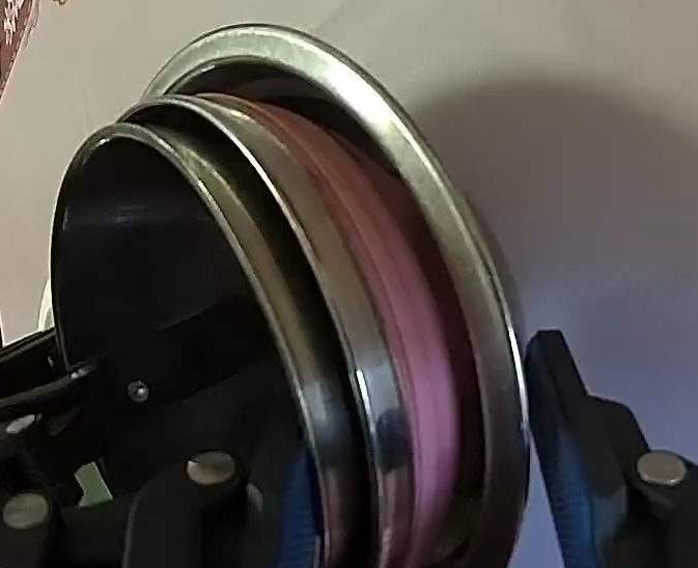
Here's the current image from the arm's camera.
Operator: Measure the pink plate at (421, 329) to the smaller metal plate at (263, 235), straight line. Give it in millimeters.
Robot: about 26 mm
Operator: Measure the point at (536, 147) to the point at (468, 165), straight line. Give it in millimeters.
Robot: about 19 mm
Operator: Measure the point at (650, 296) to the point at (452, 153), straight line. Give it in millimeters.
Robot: about 59 mm
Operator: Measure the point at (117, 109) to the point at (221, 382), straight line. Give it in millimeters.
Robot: about 183 mm
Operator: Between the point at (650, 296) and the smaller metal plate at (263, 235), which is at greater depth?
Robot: the point at (650, 296)
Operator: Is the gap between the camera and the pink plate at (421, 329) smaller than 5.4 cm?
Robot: no
